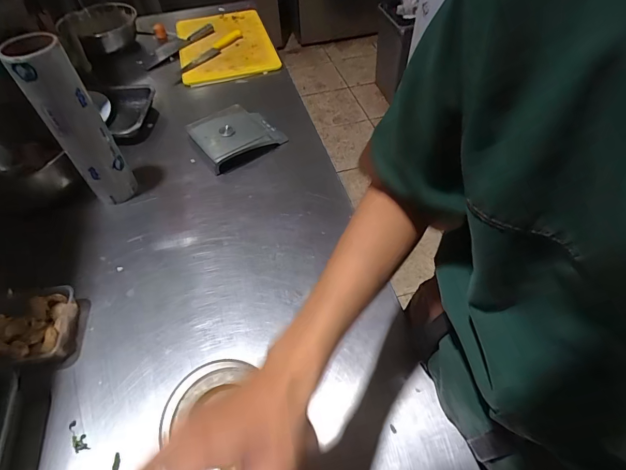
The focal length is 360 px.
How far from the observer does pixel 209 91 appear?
42.14 inches

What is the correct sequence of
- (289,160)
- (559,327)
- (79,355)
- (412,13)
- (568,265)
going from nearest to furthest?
1. (568,265)
2. (559,327)
3. (79,355)
4. (289,160)
5. (412,13)

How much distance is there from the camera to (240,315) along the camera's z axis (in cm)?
59.1

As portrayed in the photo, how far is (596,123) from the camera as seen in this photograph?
0.581ft

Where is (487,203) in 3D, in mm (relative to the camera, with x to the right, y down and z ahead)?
(109, -20, 228)

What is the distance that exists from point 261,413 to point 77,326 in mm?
494

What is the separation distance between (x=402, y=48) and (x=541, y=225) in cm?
213.6

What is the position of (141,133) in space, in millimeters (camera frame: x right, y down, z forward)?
(-425, -252, 865)

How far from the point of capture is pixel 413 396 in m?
0.512

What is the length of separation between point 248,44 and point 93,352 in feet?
3.324

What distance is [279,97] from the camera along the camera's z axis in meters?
1.134

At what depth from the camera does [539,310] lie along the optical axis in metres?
0.277

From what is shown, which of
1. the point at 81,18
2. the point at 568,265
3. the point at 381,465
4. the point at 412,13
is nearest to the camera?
the point at 568,265

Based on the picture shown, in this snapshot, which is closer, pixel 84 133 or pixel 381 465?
pixel 381 465

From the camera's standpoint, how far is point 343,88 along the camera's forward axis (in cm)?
262.2

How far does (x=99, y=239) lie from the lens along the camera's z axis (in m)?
0.714

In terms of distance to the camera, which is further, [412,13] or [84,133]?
[412,13]

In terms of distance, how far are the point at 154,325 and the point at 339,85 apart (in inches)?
96.97

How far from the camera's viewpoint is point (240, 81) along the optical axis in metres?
1.045

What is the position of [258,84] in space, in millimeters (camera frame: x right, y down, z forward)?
(-167, -461, 1080)

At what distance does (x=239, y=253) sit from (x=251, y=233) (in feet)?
0.162

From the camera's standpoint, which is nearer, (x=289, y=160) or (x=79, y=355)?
(x=79, y=355)

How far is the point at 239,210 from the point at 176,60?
0.675 m
